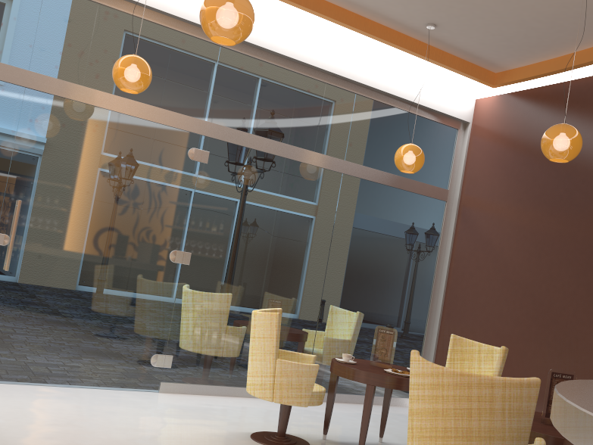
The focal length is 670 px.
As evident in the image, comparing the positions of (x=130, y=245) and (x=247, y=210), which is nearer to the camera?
(x=130, y=245)

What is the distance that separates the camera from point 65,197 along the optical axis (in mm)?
5928

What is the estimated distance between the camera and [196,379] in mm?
6553

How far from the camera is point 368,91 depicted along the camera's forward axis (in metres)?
7.50

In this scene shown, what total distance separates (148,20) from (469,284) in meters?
4.47

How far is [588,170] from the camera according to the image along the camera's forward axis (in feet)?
21.6

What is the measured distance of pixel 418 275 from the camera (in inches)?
312

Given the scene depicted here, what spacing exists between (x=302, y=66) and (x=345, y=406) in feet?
12.0

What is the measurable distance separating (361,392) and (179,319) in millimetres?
2364

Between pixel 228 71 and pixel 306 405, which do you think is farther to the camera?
pixel 228 71

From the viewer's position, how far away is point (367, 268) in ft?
24.8

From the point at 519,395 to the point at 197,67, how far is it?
4.53 meters

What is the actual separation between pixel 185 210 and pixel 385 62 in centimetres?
284

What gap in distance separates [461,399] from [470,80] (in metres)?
5.33

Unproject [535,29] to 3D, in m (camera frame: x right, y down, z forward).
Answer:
(2.27, -1.84, 6.39)

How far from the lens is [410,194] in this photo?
784 cm

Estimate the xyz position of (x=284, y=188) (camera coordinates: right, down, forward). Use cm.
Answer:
(-13, -35, 701)

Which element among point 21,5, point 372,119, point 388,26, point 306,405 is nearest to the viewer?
point 306,405

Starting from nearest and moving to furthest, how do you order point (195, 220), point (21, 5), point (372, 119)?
point (21, 5), point (195, 220), point (372, 119)

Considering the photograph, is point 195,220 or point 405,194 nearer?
point 195,220

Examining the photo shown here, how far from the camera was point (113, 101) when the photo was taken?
6.11 m

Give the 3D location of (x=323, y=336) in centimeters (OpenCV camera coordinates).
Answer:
(29, 124, 727)

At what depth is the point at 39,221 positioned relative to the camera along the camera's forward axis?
19.1 feet
